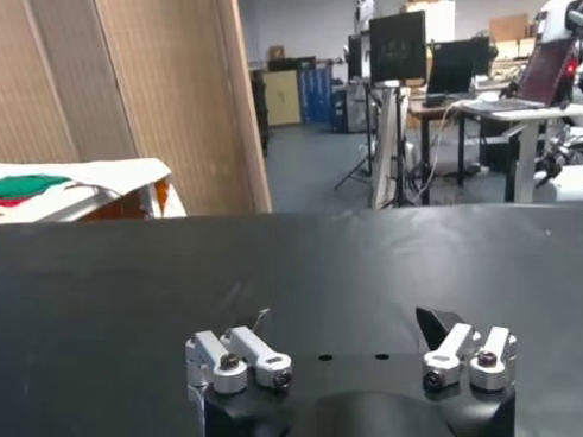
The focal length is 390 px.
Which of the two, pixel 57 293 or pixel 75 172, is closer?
pixel 57 293

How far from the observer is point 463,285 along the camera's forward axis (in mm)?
377

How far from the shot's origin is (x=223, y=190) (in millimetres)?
2097

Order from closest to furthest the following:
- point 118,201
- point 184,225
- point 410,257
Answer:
point 410,257 < point 184,225 < point 118,201

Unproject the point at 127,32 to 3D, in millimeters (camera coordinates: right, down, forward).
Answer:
(-697, -796, 1745)

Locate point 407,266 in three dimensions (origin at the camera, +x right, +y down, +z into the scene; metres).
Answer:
(0.131, 0.054, 0.427)

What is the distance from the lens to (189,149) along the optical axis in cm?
197.7

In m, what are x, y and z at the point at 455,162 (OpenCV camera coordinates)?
(1.547, -0.532, 3.566)

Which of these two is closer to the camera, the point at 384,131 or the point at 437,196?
the point at 384,131

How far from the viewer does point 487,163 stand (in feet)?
11.540

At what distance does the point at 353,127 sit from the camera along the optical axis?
5958 millimetres

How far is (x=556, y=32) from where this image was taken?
7.281 ft

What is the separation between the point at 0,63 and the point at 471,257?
7.770 feet

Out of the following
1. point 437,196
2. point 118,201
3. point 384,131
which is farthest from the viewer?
point 437,196

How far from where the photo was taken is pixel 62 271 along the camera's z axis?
0.544m

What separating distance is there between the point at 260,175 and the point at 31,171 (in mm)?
768

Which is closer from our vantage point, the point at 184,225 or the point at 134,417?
the point at 134,417

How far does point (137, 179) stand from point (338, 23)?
6.055 meters

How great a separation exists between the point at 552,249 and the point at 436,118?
69.97 inches

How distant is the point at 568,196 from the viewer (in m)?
2.359

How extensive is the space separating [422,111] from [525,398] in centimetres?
206.9

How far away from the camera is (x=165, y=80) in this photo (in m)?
1.850

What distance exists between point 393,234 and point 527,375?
26.7cm
